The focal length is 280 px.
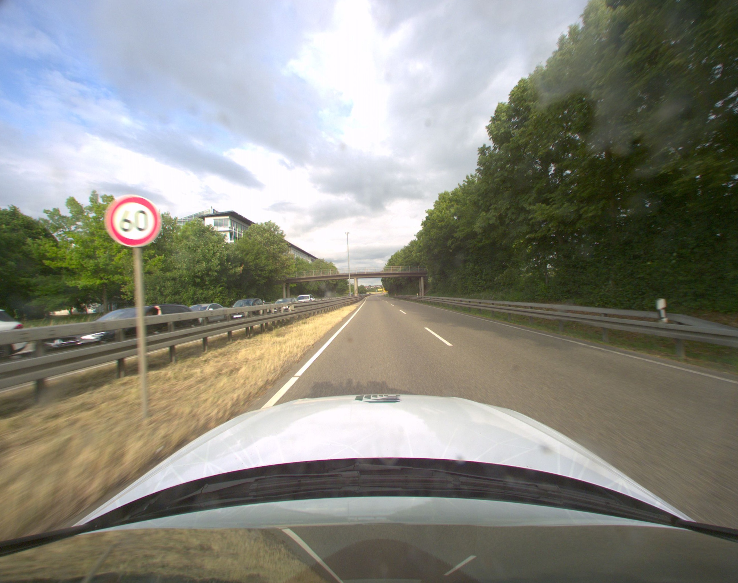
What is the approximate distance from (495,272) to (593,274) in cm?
1293

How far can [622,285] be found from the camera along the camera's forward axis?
451 inches

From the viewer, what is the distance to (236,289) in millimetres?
38789

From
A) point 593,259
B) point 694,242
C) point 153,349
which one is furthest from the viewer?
point 593,259

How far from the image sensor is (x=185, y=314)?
7222 mm

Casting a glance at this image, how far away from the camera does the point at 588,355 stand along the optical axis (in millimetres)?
6189

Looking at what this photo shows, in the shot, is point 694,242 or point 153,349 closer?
point 153,349

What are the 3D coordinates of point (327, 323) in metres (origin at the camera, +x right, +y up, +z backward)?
(-2.24, -1.59, -13.19)

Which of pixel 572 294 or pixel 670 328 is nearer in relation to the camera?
pixel 670 328

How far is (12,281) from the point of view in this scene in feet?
84.4

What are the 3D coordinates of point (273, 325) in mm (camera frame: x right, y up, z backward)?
(-4980, -1732, -13614)

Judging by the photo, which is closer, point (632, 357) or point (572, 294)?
point (632, 357)

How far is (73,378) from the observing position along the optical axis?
5.32 meters

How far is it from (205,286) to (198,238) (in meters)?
5.73

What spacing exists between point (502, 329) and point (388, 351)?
5.61m

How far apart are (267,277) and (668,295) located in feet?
164

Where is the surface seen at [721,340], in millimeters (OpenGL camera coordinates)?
(6616, -959, -5262)

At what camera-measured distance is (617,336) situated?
32.8 ft

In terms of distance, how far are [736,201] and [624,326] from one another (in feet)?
13.9

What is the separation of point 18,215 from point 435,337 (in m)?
49.0

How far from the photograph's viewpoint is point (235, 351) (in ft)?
25.7

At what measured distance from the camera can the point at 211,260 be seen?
31416 millimetres

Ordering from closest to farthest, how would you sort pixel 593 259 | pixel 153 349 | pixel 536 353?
pixel 153 349, pixel 536 353, pixel 593 259
